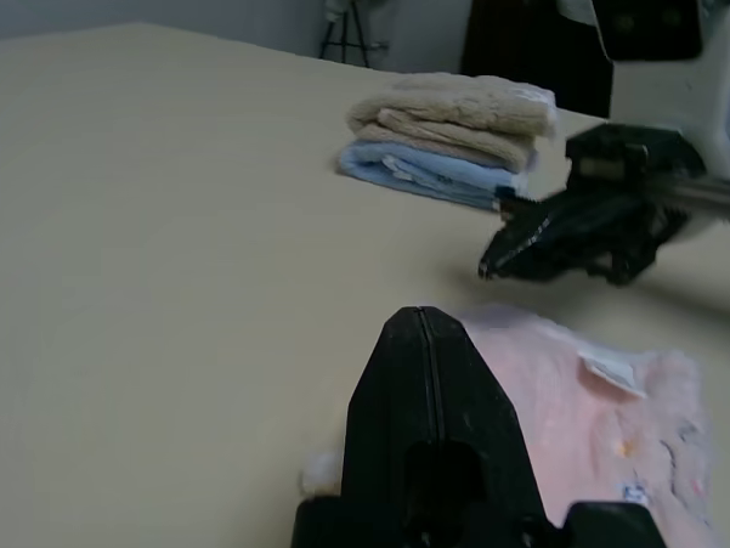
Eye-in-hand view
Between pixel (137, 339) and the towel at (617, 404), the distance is 9.6 inches.
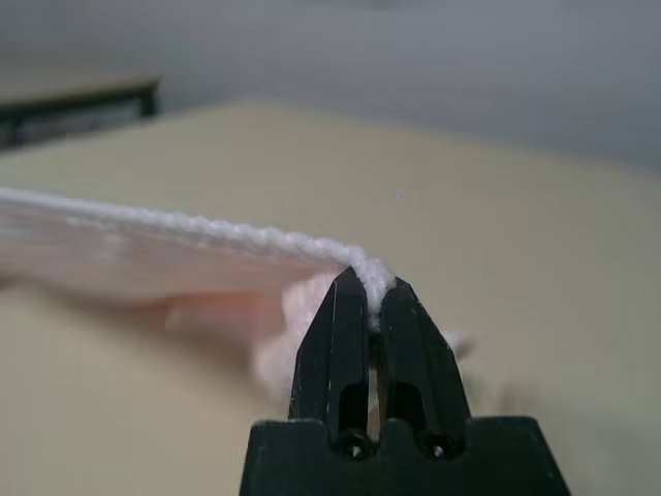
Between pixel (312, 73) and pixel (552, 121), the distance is 22.3 inches.
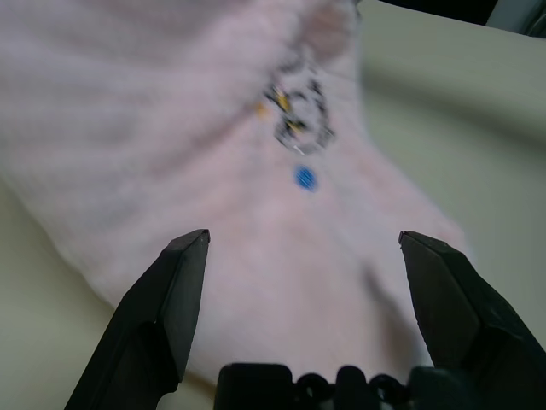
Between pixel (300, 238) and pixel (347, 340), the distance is 2.2 inches.
